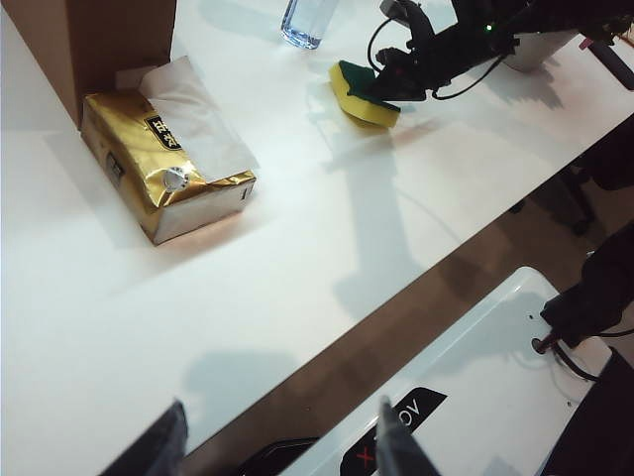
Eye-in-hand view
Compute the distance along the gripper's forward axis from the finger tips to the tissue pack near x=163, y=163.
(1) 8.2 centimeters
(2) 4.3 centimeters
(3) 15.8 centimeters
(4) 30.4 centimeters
4
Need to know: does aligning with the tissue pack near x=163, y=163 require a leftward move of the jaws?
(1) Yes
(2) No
1
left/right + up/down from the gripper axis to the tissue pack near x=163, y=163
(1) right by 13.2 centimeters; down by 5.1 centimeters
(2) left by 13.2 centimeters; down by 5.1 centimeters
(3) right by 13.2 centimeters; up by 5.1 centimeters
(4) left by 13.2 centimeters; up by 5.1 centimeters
2
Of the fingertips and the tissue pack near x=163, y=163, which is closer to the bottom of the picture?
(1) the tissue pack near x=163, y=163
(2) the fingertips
2
